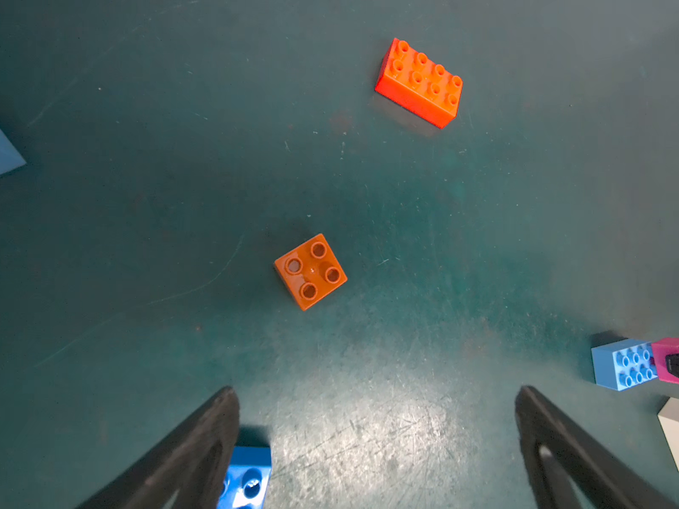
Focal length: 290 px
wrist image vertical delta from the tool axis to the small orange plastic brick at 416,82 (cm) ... 9.6 up
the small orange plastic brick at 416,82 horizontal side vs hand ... right
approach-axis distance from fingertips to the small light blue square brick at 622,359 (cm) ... 11.7
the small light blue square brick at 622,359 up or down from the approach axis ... down
